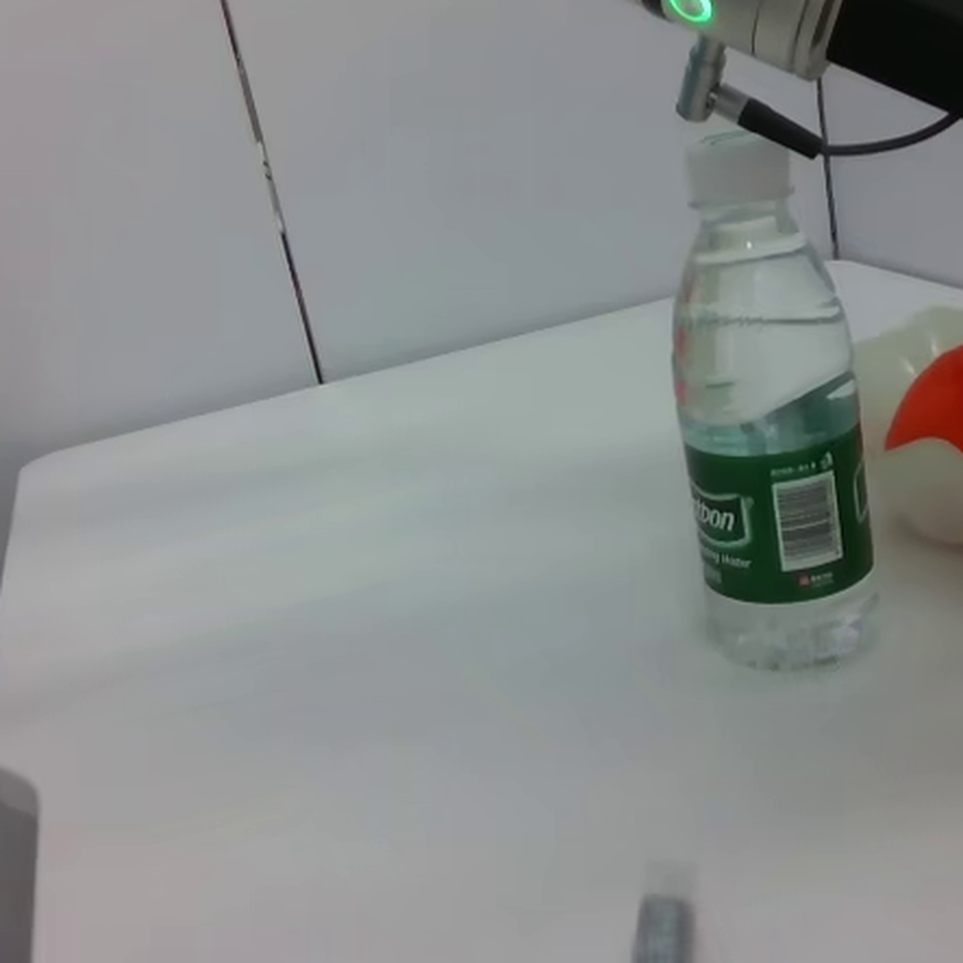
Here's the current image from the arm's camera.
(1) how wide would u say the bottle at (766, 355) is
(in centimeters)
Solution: 5.7 centimeters.
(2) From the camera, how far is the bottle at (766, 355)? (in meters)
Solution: 0.410 meters.
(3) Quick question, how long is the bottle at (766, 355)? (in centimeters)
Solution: 17.6 centimeters.
